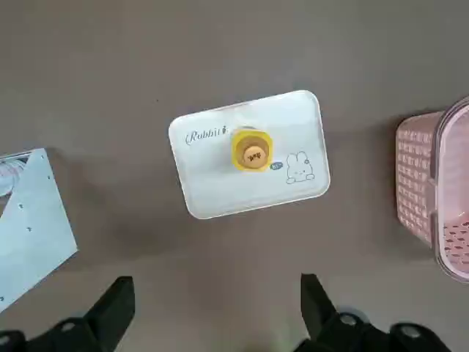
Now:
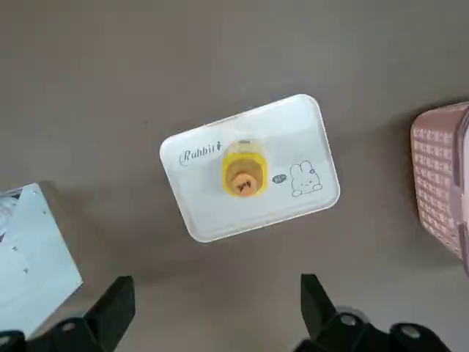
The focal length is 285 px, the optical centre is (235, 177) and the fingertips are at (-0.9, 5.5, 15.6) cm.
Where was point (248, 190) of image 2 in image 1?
[257, 160]
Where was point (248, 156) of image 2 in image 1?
[257, 134]
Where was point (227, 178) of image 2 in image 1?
[236, 153]
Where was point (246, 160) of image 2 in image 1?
[256, 137]
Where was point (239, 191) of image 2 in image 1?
[250, 161]
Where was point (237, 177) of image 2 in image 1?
[249, 149]
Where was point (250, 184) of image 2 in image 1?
[259, 156]
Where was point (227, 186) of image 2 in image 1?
[236, 160]
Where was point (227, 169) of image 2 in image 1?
[237, 145]
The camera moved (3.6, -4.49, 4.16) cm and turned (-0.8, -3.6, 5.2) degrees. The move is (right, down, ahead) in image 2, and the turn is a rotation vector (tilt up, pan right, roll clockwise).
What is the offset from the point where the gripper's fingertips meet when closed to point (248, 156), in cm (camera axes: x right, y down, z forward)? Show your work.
In image 1: (257, 134)
Lens distortion: small
With the camera's turn undone = (257, 134) rotated by (0.8, 3.6, -5.2) degrees = (271, 127)
Shift in y = 127 - 156 = -29 px
Pixels from centre = 127 - 177 = -50 px
Depth = (focal length · move down - pixels from centre · move ahead) / shift = (285 · (-4.49) - (-50) · 4.16) / (-29) = (-1279.65 - (-208)) / (-29) = -1071.65 / (-29) = 37.0 cm
Right of the camera = (x - centre x) · depth / focal length = (248 - 235) · 37.0 / 285 = 1.7 cm
Down from the camera = (y - centre y) · depth / focal length = (156 - 177) · 37.0 / 285 = -2.7 cm
Offset = (right, down, depth) - fingertips = (1.7, -2.7, 37.0) - (-0.9, 5.5, 15.6) = (2.6, -8.2, 21.4) cm
Between the fingers? no
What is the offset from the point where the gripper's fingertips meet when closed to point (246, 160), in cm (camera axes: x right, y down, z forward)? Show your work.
In image 1: (256, 137)
Lens distortion: small
With the camera's turn undone = (256, 137) rotated by (0.8, 3.6, -5.2) degrees = (270, 130)
Shift in y = 130 - 160 = -30 px
Pixels from centre = 130 - 177 = -47 px
Depth = (focal length · move down - pixels from centre · move ahead) / shift = (285 · (-4.49) - (-47) · 4.16) / (-30) = (-1279.65 - (-195.52)) / (-30) = -1084.13 / (-30) = 36.1 cm
Right of the camera = (x - centre x) · depth / focal length = (246 - 235) · 36.1 / 285 = 1.4 cm
Down from the camera = (y - centre y) · depth / focal length = (160 - 177) · 36.1 / 285 = -2.2 cm
Offset = (right, down, depth) - fingertips = (1.4, -2.2, 36.1) - (-0.9, 5.5, 15.6) = (2.3, -7.7, 20.5) cm
Between the fingers? no
